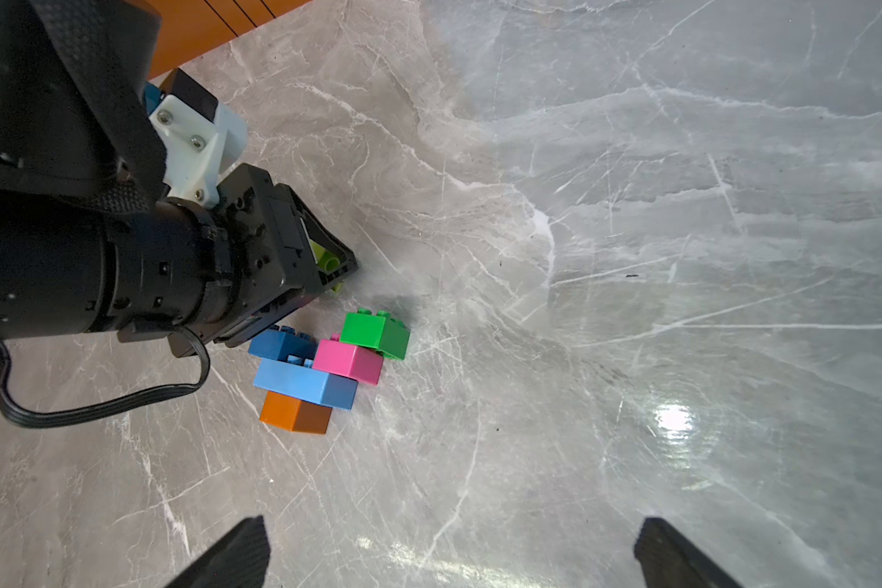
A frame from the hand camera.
| jaw tip to the light blue brick near 287,379 distance (metres) | 0.196 |
| L/R of the lime green brick near 374,331 w.r.t. gripper | left |
| the pink brick near 356,362 left/right from fingers (metres; use signs: + is left) | +0.063 |
| remaining end effector advance to the pink brick near 356,362 (metres) | 0.144 |
| forward distance from the gripper tips along the gripper's pointing direction to the orange brick near 291,415 (metres) | 0.132 |
| depth reading for the lime green brick near 374,331 (metres) | 0.240 |
